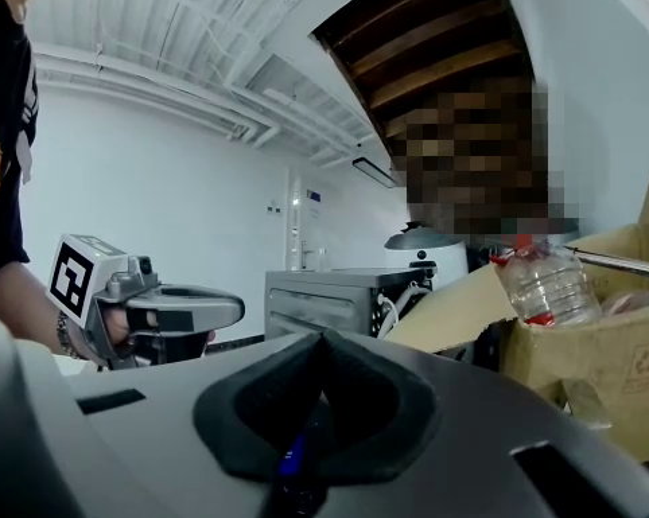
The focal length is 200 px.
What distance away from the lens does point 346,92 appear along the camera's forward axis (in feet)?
4.679

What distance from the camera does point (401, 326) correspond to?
45.3 centimetres

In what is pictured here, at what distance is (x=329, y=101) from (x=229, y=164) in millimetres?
1301

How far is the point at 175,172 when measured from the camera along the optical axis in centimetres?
153.9

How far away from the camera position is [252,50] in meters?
0.927

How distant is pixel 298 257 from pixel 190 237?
1.272m

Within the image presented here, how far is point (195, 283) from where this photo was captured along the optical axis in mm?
1726

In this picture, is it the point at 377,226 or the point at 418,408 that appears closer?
the point at 418,408

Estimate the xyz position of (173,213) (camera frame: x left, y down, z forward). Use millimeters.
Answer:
(1376, -376, 1561)

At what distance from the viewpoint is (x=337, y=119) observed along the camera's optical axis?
2112mm

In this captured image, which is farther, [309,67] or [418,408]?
[309,67]

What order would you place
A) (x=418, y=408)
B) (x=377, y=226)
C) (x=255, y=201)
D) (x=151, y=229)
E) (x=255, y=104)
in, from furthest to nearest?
(x=377, y=226) → (x=255, y=201) → (x=255, y=104) → (x=151, y=229) → (x=418, y=408)

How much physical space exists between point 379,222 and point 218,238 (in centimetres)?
311.4

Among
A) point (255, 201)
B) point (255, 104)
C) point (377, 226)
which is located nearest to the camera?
point (255, 104)

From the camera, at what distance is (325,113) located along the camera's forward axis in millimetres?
2020

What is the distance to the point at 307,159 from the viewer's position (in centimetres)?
270.0

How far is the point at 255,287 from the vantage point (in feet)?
7.114

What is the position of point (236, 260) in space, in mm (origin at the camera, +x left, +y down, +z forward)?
(911, 28, 2016)

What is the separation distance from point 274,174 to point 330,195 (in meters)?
1.021

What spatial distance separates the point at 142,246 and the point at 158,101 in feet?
4.382

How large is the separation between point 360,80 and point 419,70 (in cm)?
45.6

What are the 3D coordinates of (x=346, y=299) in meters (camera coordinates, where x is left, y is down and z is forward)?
(-0.060, 0.110, 0.550)

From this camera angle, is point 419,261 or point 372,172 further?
point 372,172
